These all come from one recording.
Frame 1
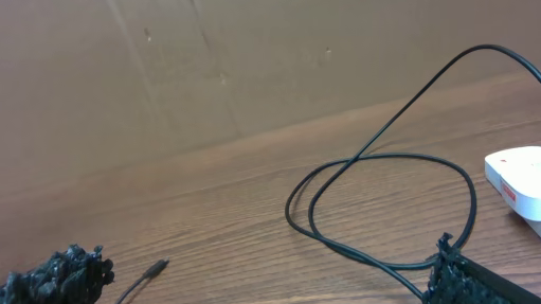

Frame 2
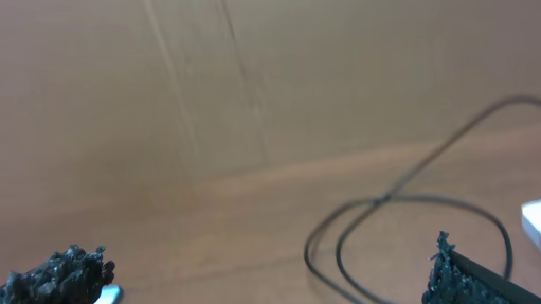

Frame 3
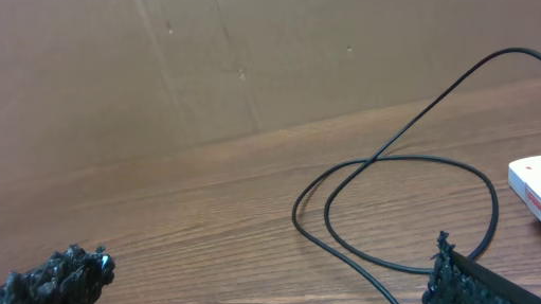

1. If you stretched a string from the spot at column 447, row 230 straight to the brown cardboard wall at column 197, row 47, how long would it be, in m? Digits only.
0.483
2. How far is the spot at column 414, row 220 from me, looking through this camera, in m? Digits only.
0.352
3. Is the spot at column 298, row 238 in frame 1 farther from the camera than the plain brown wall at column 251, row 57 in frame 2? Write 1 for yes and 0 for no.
0
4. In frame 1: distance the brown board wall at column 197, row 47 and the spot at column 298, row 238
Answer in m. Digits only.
0.387
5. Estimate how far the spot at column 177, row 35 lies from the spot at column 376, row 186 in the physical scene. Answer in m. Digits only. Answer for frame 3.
0.425
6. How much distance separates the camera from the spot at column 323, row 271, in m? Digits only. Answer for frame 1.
0.326
